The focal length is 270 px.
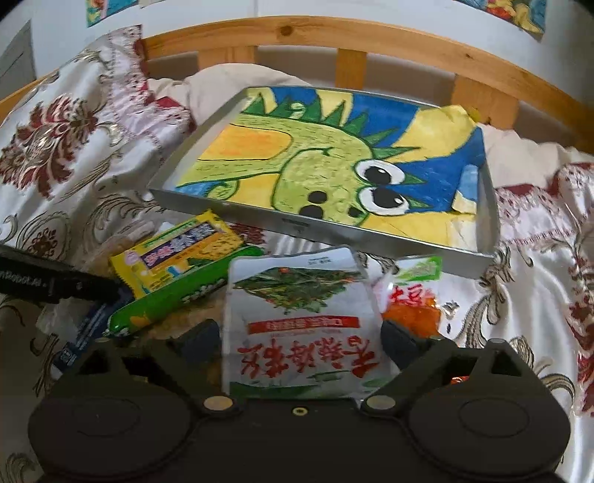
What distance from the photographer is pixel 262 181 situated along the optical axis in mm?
302

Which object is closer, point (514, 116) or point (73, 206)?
point (73, 206)

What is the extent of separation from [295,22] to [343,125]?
0.668ft

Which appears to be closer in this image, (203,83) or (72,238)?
(72,238)

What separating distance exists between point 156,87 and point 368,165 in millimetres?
382

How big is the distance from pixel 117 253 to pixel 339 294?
0.184 m

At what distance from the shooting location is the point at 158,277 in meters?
0.190

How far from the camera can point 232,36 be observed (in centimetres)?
36.2

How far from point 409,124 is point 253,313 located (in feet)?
1.097

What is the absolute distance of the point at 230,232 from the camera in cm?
23.9

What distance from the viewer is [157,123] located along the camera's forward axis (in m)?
0.318

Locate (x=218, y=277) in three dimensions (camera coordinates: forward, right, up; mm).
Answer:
(200, -61, -16)

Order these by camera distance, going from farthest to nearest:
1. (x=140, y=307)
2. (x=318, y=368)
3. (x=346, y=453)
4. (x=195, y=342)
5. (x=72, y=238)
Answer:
1. (x=72, y=238)
2. (x=140, y=307)
3. (x=318, y=368)
4. (x=195, y=342)
5. (x=346, y=453)

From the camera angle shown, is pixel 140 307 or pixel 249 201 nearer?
pixel 140 307

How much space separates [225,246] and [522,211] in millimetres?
320

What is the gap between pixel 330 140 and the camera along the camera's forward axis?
33.3 centimetres

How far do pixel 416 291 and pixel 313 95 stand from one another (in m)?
0.331

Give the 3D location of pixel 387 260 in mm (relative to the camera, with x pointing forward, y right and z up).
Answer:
(224, 73, -4)

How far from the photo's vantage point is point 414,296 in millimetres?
188

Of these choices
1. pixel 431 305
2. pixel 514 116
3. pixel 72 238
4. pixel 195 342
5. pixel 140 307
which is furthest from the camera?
pixel 514 116

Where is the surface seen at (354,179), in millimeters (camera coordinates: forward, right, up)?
(289, 59, 83)

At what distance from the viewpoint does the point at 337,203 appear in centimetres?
27.1

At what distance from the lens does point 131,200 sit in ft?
0.934
